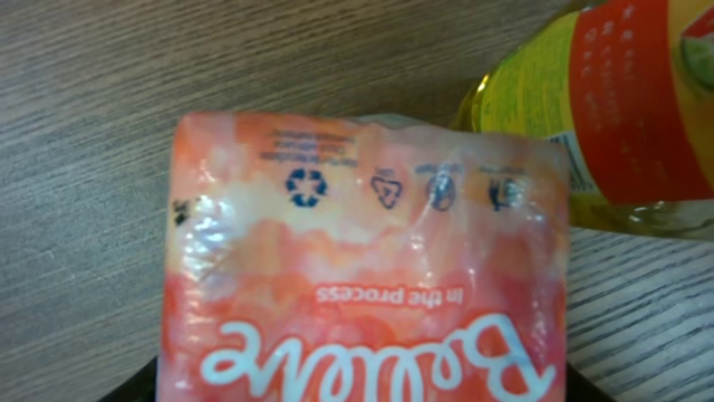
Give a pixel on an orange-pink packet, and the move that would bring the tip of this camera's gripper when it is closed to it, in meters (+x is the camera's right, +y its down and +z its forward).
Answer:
(357, 268), offset (0.001, -0.025, -0.049)

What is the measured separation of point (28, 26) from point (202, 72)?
0.243 ft

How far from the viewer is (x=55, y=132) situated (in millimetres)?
151

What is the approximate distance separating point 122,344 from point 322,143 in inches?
6.25

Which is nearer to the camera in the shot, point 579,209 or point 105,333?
point 579,209

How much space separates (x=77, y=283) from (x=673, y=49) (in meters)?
0.20

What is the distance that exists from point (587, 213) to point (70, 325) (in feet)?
0.65

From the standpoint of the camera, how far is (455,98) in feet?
0.52

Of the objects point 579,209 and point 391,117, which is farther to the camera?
point 391,117

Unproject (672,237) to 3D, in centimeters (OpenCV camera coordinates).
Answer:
(6.9, 0.8, 7.9)

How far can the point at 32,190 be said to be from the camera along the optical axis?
0.496ft

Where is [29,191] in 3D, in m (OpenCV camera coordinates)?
(-0.138, -0.004, 0.151)

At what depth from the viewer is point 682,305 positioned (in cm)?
16.5

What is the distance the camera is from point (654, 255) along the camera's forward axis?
0.538 ft

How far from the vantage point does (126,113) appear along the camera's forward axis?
152mm

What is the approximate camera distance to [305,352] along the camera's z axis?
4.4 cm

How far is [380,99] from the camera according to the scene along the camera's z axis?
0.514 ft
